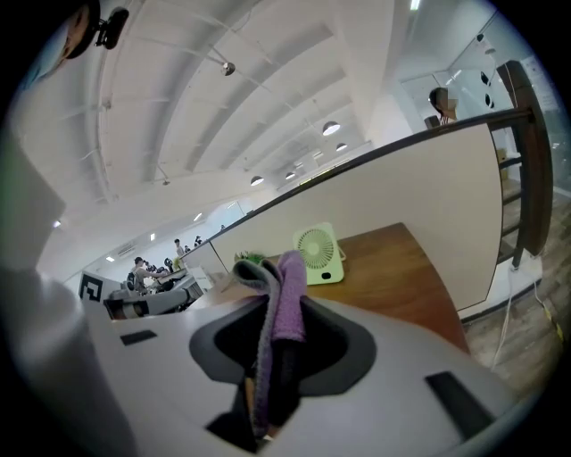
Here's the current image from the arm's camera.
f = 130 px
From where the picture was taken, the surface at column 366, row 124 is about 3.5 meters away.
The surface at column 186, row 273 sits 1.6 meters from the camera.
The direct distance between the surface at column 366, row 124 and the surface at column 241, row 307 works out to 5.7 meters.
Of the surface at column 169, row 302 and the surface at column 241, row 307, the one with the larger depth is the surface at column 169, row 302.
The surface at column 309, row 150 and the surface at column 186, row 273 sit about 6.1 meters from each other.
